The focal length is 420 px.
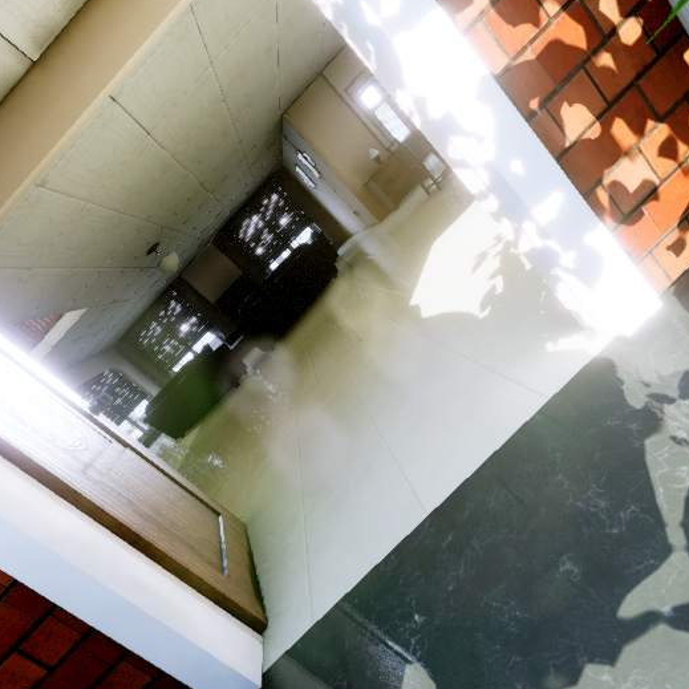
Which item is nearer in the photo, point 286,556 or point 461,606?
point 461,606

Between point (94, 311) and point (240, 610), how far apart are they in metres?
8.18

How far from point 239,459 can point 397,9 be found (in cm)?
317

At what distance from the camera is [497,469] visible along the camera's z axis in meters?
1.20

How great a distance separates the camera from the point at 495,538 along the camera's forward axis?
3.38 feet

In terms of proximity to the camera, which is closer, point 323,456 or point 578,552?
point 578,552

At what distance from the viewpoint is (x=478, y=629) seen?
0.89m

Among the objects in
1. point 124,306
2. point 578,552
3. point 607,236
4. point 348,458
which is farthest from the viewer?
point 124,306

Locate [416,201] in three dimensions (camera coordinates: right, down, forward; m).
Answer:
(1.17, -2.34, 7.12)

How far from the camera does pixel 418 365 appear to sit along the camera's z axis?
2.14 m

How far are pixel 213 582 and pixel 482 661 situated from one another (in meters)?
0.97

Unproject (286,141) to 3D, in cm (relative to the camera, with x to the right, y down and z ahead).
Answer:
(-134, -458, 982)

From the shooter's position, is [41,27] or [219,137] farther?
[219,137]

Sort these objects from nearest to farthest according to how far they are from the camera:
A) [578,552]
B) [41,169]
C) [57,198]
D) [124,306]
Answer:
1. [578,552]
2. [41,169]
3. [57,198]
4. [124,306]

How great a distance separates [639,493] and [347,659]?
32.5 inches

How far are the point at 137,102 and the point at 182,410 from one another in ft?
15.5

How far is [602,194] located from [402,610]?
3.98 feet

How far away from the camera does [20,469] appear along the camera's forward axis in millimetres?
1236

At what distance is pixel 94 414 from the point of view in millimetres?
2033

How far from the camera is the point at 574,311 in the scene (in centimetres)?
134

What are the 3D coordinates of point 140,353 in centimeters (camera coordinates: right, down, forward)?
(-612, 30, 1257)

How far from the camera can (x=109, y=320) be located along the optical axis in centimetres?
965

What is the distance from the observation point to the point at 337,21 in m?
1.10
